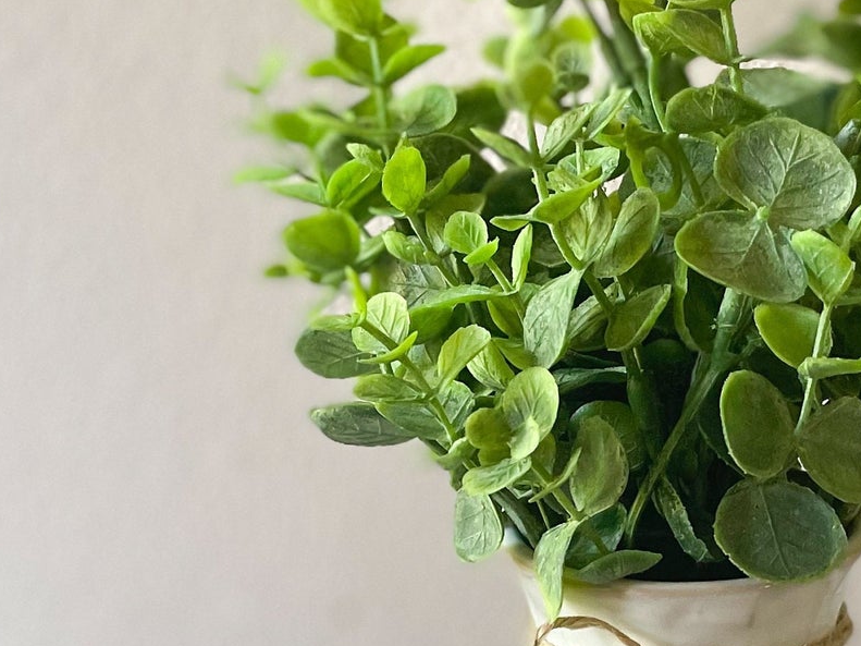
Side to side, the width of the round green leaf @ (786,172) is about 29mm.
